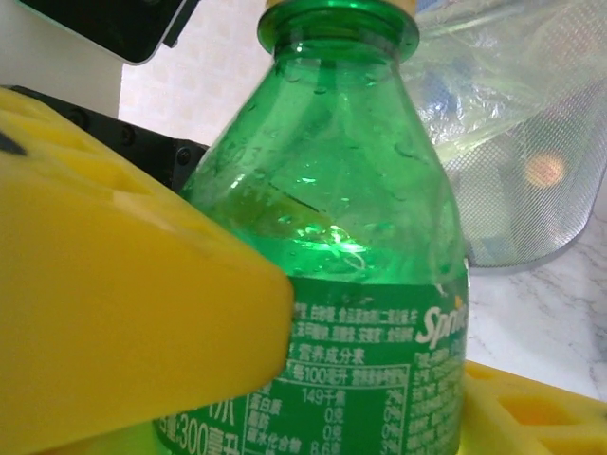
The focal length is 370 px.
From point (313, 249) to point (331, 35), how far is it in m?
0.051

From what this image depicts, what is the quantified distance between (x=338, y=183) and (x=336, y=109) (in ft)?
0.063

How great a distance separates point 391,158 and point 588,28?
20.7 centimetres

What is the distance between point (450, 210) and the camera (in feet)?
0.284

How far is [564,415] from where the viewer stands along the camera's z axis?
0.065 meters

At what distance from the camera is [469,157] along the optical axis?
28.5cm

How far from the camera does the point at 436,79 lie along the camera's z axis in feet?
0.760

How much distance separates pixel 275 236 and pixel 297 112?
1.23 inches

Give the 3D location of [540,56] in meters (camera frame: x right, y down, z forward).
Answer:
(0.136, -0.100, 0.212)

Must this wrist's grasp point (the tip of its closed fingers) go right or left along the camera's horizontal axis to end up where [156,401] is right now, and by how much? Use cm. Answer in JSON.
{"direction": "left", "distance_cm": 1.9}

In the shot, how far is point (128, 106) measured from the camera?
1.920 feet

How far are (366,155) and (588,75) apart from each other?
0.775 feet

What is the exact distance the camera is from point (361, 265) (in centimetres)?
6.7

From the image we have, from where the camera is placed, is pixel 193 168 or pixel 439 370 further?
pixel 193 168

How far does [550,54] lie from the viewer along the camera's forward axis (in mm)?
212

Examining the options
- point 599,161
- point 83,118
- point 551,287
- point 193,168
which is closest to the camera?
point 83,118

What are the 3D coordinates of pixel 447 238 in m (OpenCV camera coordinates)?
(0.031, 0.002, 0.080)

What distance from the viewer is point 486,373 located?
0.262ft

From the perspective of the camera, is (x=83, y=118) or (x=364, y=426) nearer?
(x=364, y=426)

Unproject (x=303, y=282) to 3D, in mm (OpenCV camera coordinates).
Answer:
(0, 9, 62)

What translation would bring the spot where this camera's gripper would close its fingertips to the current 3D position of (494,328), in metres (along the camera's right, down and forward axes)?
(0.186, 0.060, 0.269)

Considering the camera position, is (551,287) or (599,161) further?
(551,287)

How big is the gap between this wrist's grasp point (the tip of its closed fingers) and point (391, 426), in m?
0.033

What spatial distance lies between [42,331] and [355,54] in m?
0.080

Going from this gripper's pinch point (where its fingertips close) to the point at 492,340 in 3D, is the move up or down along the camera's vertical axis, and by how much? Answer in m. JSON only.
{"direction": "down", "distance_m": 0.070}

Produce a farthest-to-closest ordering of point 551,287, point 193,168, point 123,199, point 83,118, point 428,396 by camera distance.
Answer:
point 551,287 → point 193,168 → point 83,118 → point 428,396 → point 123,199

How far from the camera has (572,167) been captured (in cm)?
29.6
